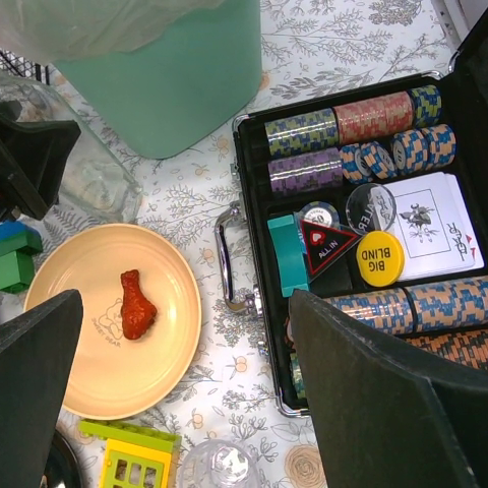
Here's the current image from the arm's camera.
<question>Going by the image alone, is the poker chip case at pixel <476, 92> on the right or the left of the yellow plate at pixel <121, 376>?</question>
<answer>Right.</answer>
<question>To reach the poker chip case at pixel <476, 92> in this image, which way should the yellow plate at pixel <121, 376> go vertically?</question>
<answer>Up.</answer>
